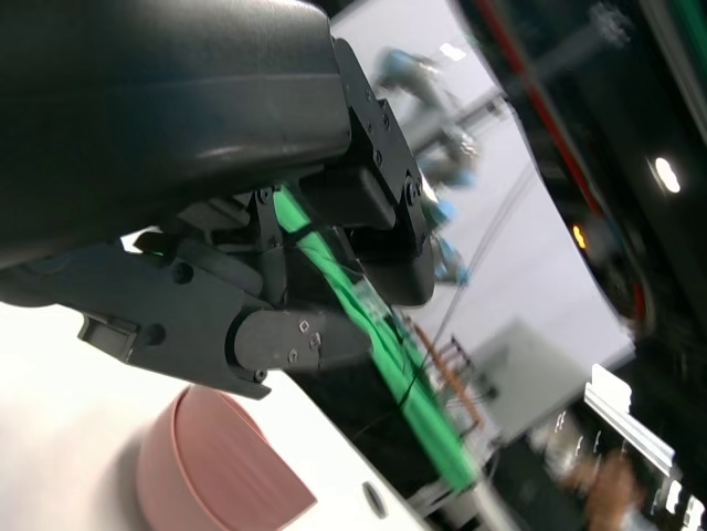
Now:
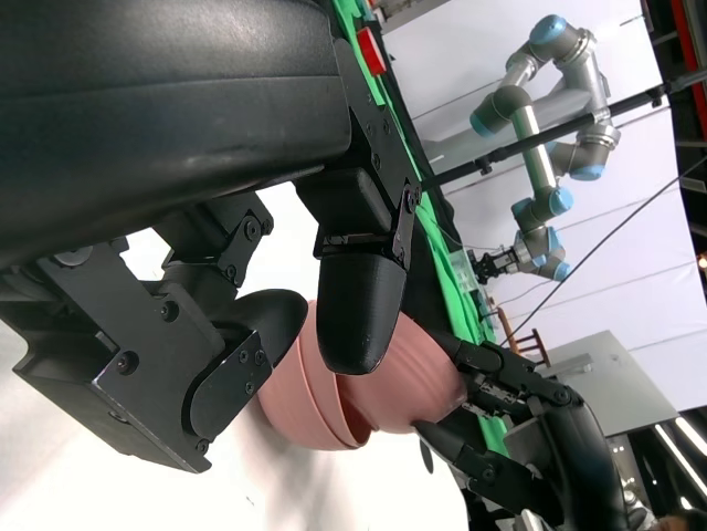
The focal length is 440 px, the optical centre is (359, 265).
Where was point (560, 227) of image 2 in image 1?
[447, 234]
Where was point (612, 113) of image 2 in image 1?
[464, 127]
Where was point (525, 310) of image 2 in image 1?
[439, 319]
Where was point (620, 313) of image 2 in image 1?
[522, 299]
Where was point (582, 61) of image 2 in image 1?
[430, 84]
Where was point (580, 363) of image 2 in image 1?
[501, 356]
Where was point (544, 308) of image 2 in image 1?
[455, 311]
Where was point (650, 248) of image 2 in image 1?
[530, 235]
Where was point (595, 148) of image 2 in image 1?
[462, 159]
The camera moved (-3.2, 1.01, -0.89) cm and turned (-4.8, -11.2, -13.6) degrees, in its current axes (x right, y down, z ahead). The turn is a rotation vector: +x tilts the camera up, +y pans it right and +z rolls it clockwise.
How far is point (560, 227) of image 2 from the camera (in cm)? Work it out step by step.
Same point in image 1: (447, 234)
Lens distortion: small
With the camera's turn undone = (447, 234) rotated by (4.8, 11.2, 13.6) degrees = (552, 228)
Parallax in x = 552 - 560 = -8 px, too small to triangulate
Depth ≈ 209.2 cm
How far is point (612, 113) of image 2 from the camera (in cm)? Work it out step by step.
Same point in image 1: (464, 127)
Lens distortion: small
With the camera's turn undone = (464, 127) rotated by (4.8, 11.2, 13.6) degrees = (603, 116)
Parallax in x = 603 - 612 = -9 px, too small to triangulate
Depth ≈ 82.6 cm
